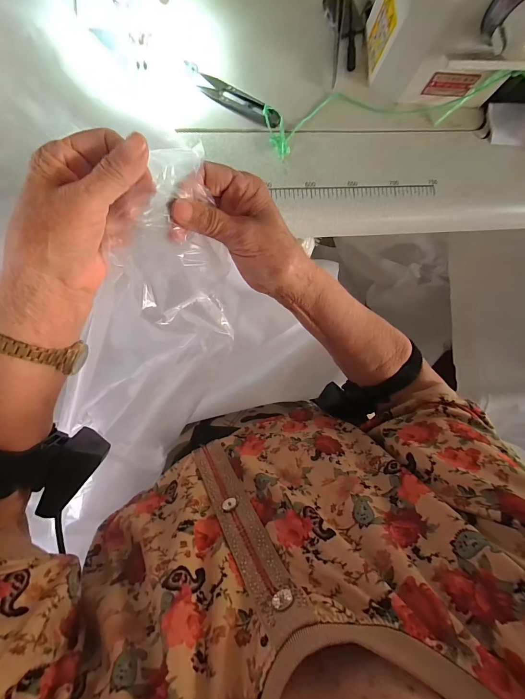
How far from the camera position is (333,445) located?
0.292 metres

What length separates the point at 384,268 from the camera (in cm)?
82.3

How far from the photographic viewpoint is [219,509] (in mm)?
259

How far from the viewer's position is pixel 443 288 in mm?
710

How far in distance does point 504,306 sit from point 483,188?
268 mm

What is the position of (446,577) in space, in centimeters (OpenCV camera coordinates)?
(10.5, 13.0, 17.5)

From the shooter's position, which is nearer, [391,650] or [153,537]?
[391,650]

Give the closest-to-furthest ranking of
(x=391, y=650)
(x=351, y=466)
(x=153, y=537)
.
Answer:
(x=391, y=650), (x=153, y=537), (x=351, y=466)

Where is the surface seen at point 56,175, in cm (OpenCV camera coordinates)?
(-12.4, -10.5, 18.5)

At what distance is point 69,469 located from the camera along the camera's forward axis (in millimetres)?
240

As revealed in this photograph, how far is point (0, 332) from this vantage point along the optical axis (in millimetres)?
190

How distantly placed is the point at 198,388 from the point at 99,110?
0.300 meters

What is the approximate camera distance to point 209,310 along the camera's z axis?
30.4 cm

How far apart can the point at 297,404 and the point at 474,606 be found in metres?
0.267

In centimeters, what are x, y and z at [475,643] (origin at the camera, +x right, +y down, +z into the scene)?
(10.2, 14.2, 14.7)

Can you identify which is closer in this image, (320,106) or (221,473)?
(221,473)

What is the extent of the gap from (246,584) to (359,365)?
0.683 ft

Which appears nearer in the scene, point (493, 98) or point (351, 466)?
point (351, 466)

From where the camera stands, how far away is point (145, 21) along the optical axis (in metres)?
0.325

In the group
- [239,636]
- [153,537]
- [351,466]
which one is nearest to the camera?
[239,636]

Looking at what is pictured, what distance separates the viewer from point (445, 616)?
158 mm

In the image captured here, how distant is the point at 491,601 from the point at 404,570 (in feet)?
0.136

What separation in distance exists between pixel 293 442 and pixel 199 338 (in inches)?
5.52
